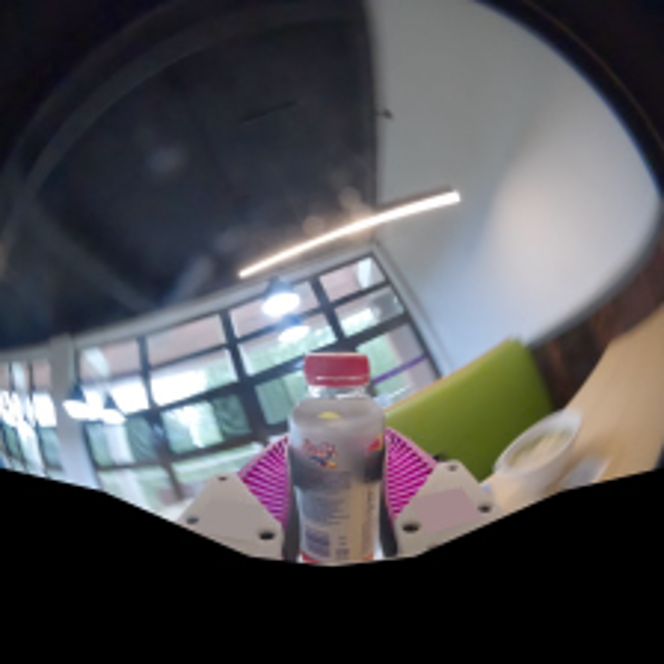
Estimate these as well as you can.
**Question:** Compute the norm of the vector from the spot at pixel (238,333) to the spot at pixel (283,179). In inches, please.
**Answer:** 79.1

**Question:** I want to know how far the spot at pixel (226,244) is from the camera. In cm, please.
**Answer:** 261.2

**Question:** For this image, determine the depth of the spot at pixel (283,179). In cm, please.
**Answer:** 214.9

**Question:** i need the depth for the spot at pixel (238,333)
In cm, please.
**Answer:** 325.7

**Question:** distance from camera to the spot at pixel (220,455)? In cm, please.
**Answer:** 265.2

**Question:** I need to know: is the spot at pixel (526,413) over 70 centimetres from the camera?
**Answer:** Yes

